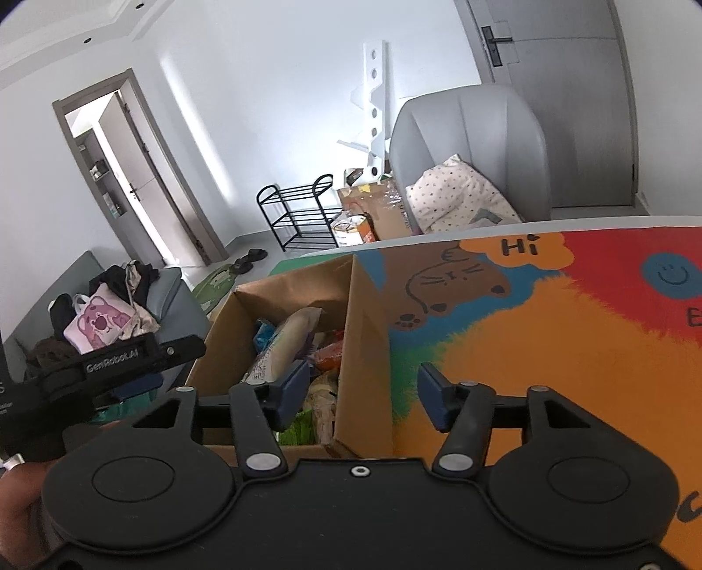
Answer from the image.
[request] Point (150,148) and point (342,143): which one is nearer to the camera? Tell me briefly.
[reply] Looks like point (342,143).
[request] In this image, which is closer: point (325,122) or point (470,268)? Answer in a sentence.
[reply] That's point (470,268).
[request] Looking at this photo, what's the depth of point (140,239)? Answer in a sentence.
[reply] The depth is 3.16 m.
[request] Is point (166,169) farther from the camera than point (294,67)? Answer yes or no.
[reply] Yes
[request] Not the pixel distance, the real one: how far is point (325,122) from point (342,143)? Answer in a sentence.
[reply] My estimate is 0.37 m.
